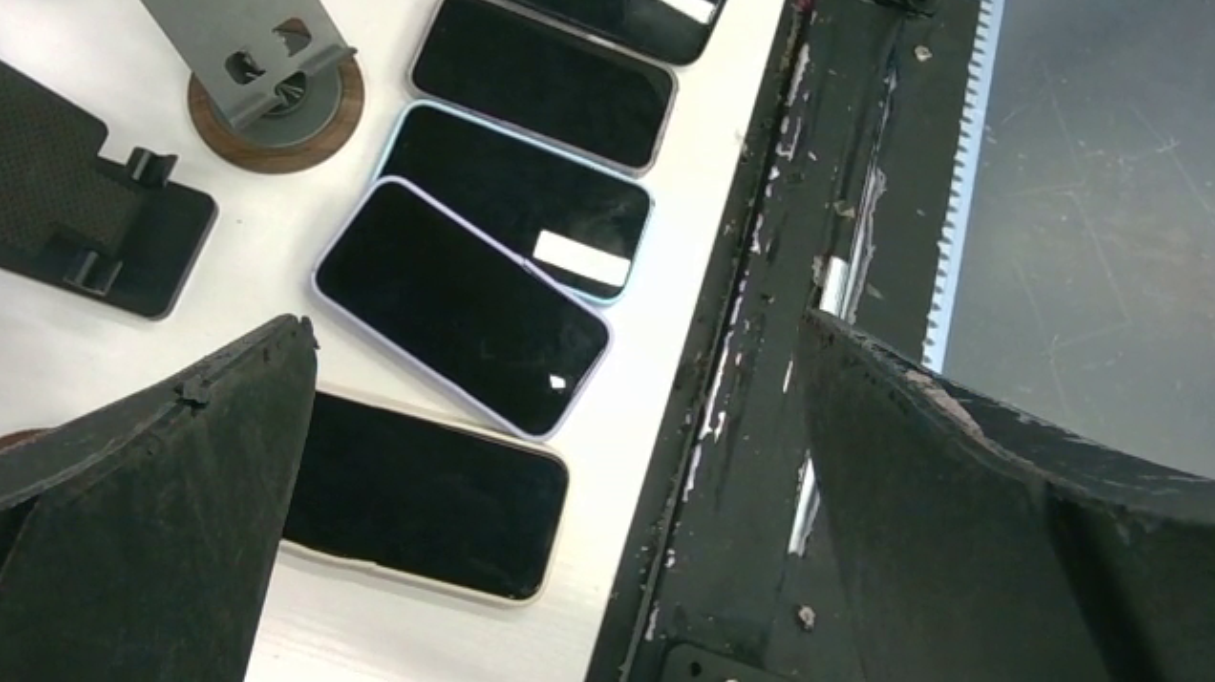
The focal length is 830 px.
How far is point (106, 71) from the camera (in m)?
0.447
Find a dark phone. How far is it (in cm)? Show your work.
Pixel: (428, 501)
Edge pixels: (409, 573), (445, 427)
Apparent span = sqrt((445 - 409)**2 + (573 - 427)**2) = 150 px
Actual span ~ 6.9 cm
Distance from the camera = focal length * actual span / apparent span = 830 * 6.9 / 150 = 38.2 cm
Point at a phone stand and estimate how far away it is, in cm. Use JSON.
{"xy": [63, 216], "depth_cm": 35.0}
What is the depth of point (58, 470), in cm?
8.1
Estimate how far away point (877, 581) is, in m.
0.111
